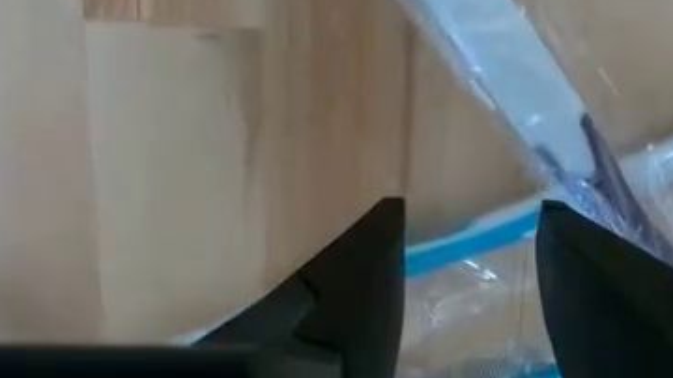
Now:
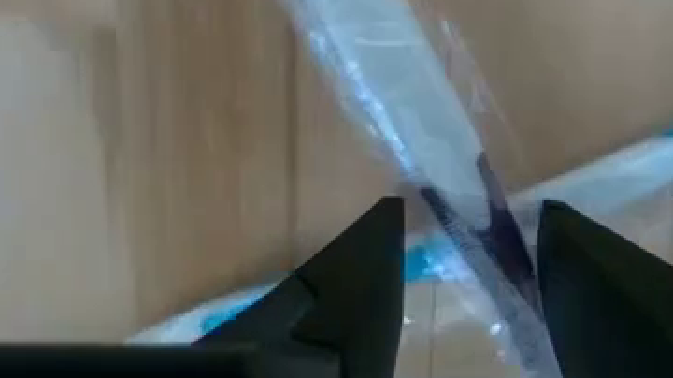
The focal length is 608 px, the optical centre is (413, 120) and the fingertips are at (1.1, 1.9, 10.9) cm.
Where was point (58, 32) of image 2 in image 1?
[215, 36]
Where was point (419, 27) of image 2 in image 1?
[525, 22]
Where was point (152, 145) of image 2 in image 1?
[288, 133]
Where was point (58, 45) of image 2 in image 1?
[213, 48]
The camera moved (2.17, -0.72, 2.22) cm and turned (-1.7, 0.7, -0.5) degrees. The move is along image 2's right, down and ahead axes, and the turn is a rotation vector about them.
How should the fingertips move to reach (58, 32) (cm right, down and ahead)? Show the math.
Match in image 1: (215, 36)
Lens distortion: small
Corrected for the turn = (215, 36) rotated by (1.7, -0.7, 0.5) degrees = (207, 15)
Parallax in x = 207 − 58 = 149 px
Pixels from centre = 207 − 413 = -206 px
Depth = (focal length × move right − pixels from centre × move ahead) ÷ parallax = (608 × 2.17 − (-206) × 2.22) ÷ 149 = (1319.36 − (-457.32)) ÷ 149 = 1776.68 ÷ 149 = 11.9 cm
Right of the camera = (x − centre x) × depth ÷ focal length = (58 − 413) × 11.9 ÷ 608 = -6.9 cm
Down from the camera = (y − centre y) × depth ÷ focal length = (32 − 120) × 11.9 ÷ 608 = -1.7 cm
Offset = (right, down, depth) − fingertips = (-6.9, -1.7, 11.9) − (1.1, 1.9, 10.9) = (-8.0, -3.6, 1.0) cm
Between the fingers? no
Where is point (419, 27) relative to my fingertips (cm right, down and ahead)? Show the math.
Match in image 1: (525, 22)
Lens distortion: small
Corrected for the turn = (525, 22) rotated by (1.7, -0.7, 0.5) degrees = (519, 5)
Parallax in x = 519 − 419 = 100 px
Pixels from centre = 519 − 413 = 106 px
Depth = (focal length × move right − pixels from centre × move ahead) ÷ parallax = (608 × 2.17 − 106 × 2.22) ÷ 100 = (1319.36 − 235.32) ÷ 100 = 1084.04 ÷ 100 = 10.8 cm
Right of the camera = (x − centre x) × depth ÷ focal length = (419 − 413) × 10.8 ÷ 608 = 0.1 cm
Down from the camera = (y − centre y) × depth ÷ focal length = (27 − 120) × 10.8 ÷ 608 = -1.7 cm
Offset = (right, down, depth) − fingertips = (0.1, -1.7, 10.8) − (1.1, 1.9, 10.9) = (-1.0, -3.6, -0.1) cm
Between the fingers? no
